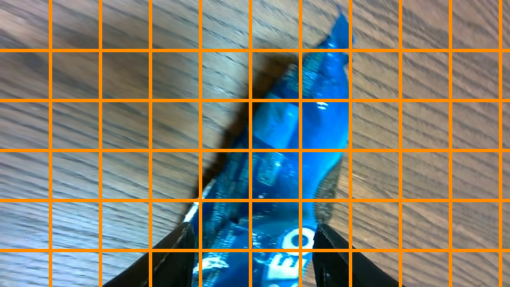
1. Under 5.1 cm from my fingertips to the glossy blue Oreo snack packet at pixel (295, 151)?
Yes.
